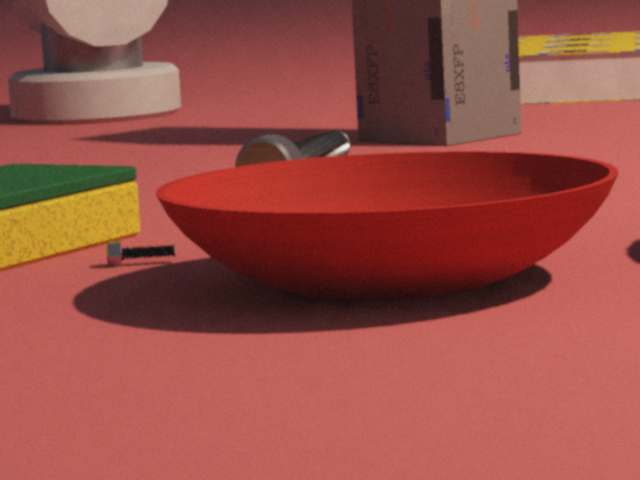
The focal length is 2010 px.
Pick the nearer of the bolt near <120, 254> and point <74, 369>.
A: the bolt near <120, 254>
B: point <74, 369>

B: point <74, 369>

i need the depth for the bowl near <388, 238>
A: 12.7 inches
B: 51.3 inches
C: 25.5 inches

C: 25.5 inches

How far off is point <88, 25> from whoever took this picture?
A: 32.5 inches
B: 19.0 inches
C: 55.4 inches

C: 55.4 inches

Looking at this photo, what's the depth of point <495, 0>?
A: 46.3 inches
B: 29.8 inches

A: 46.3 inches

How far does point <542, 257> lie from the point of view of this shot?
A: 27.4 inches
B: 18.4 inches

A: 27.4 inches

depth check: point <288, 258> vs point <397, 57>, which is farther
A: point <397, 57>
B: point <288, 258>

A: point <397, 57>

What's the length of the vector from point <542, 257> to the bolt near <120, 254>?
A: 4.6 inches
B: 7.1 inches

B: 7.1 inches

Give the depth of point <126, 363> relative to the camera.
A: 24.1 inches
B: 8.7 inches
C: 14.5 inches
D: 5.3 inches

A: 24.1 inches

